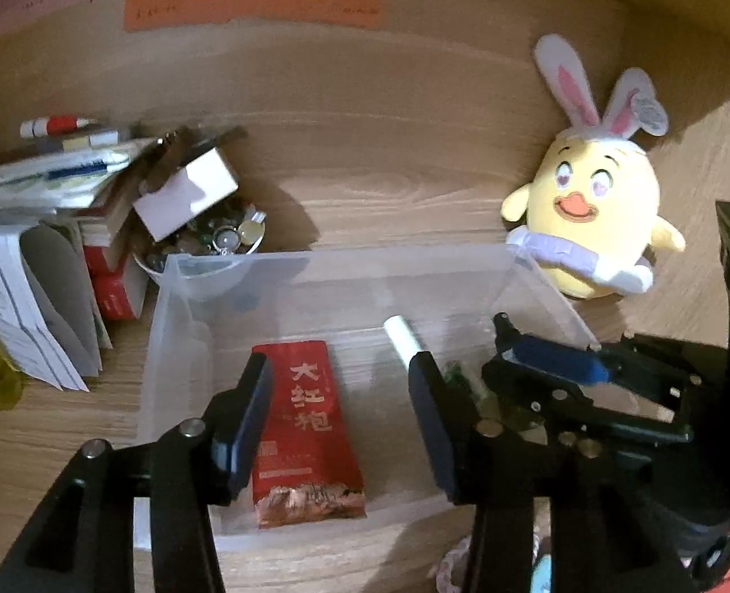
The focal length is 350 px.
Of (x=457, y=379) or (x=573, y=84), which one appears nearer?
(x=457, y=379)

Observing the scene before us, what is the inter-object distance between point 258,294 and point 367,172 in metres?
0.169

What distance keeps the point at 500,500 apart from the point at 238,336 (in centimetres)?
22.3

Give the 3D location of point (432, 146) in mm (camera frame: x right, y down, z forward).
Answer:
(69, -148, 319)

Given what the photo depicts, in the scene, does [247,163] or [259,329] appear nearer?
[259,329]

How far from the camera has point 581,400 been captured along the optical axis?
12.2cm

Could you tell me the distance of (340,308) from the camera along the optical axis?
252 millimetres

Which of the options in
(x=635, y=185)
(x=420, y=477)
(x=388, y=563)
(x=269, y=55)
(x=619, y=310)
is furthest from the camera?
(x=619, y=310)

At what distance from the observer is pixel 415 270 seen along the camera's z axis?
9.67 inches

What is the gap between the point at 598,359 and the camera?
146mm

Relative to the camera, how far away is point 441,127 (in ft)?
1.005

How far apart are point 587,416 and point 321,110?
285mm

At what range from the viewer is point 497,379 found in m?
0.165

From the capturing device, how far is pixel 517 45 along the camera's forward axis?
25.6cm

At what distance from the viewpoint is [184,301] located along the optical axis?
0.663 feet

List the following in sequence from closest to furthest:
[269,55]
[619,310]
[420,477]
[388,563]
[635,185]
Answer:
[388,563] → [420,477] → [269,55] → [635,185] → [619,310]

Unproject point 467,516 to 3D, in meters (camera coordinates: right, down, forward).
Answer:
(0.064, 0.134, 0.175)

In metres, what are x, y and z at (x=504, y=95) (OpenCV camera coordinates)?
(0.148, -0.203, 0.295)

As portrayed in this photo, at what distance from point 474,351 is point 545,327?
6.2 cm

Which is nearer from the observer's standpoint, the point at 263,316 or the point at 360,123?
the point at 263,316

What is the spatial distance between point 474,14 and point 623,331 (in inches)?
14.34

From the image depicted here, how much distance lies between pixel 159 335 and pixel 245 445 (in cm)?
9.6

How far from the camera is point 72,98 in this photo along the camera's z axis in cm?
17.4
